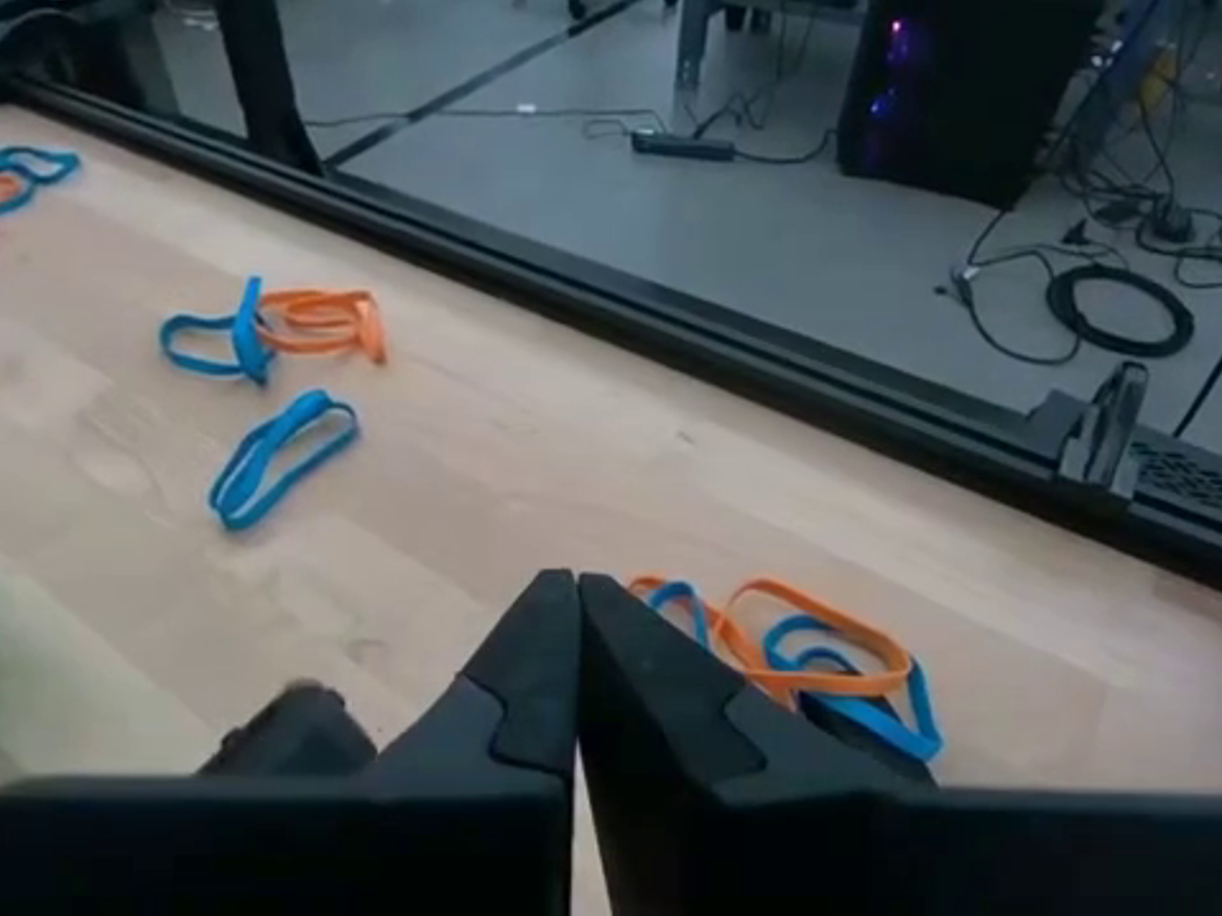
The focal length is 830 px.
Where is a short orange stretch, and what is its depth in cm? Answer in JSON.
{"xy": [758, 585], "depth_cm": 29.7}
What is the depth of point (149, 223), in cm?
51.1
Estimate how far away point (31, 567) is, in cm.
32.7
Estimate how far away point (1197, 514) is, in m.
0.294
